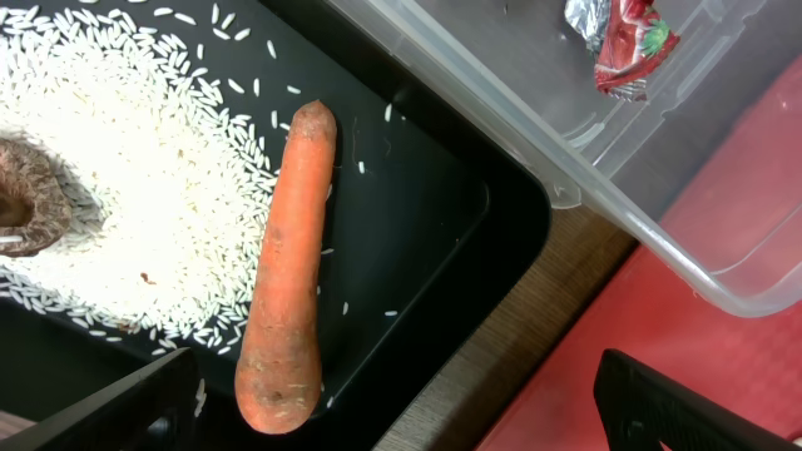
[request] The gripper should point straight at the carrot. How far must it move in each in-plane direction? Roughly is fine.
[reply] Left: 5 centimeters; down: 6 centimeters
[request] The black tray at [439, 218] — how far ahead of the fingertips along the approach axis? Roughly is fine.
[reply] 11 centimeters
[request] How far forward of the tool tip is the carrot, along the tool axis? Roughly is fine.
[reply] 5 centimeters
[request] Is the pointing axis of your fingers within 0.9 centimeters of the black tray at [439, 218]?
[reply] No
